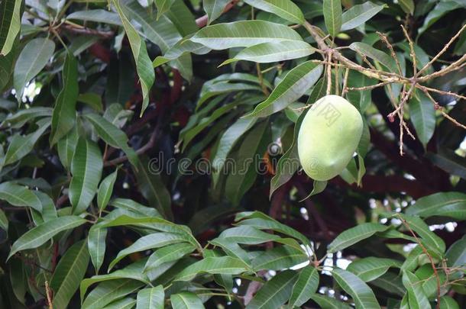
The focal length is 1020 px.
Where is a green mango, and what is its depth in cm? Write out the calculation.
Location: (328, 137)
Endpoints: (315, 179), (341, 98)
Size in pixels = √((341 − 315)² + (179 − 98)²) = 85 px
Actual size ≈ 10.4 cm
Depth = focal length × actual size ÷ size in pixels = 1020 × 10.4 ÷ 85 = 124.8 cm
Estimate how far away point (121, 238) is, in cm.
190.2
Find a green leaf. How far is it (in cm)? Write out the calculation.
Location: (244, 34)
Endpoints: (191, 37), (296, 32)
Size in pixels = √((296 − 191)² + (37 − 32)²) = 105 px
Actual size ≈ 14.2 cm
Depth = focal length × actual size ÷ size in pixels = 1020 × 14.2 ÷ 105 = 137.9 cm
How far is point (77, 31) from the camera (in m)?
1.791
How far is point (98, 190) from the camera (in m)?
1.598
